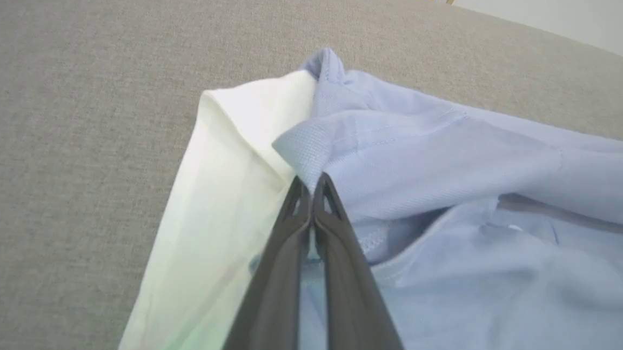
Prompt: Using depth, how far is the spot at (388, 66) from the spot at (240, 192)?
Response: Just about 16 centimetres.

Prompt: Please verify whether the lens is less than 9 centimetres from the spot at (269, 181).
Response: no

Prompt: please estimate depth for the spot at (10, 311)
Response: I'd estimate 11 centimetres.

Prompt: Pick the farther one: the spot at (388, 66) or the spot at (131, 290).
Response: It would be the spot at (388, 66).

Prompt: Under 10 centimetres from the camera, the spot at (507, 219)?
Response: no

